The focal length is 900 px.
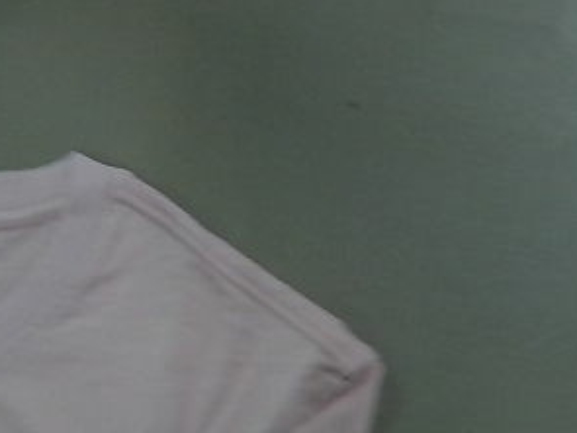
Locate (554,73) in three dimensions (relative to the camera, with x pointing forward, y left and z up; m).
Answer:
(0.365, -0.109, 0.059)

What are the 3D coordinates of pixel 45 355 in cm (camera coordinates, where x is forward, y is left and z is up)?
(36.4, 9.4, -5.5)

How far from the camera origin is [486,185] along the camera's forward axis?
35.5 cm

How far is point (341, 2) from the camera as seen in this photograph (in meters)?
0.391

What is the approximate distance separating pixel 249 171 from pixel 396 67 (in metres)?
0.075

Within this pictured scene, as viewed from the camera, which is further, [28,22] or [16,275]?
[28,22]

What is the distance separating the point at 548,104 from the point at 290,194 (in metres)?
0.111

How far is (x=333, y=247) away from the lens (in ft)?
1.174

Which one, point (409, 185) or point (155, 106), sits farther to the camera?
point (155, 106)

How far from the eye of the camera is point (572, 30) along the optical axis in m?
0.369

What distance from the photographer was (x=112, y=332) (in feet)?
1.187

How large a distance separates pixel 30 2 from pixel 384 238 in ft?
0.624

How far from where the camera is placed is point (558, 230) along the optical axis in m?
0.344

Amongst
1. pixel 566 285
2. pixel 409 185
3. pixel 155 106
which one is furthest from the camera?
pixel 155 106

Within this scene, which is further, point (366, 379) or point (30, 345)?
point (30, 345)

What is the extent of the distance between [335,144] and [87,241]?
108 millimetres

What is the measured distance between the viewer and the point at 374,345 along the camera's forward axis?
34.2 cm

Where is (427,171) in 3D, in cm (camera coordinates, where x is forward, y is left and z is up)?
(36.1, -5.6, 1.8)

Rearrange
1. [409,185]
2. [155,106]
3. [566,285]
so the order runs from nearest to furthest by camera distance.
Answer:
[566,285]
[409,185]
[155,106]

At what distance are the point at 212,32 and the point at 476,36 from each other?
0.112m

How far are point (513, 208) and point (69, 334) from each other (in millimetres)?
181

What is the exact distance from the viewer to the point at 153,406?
0.350m

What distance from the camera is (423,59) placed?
1.234 feet
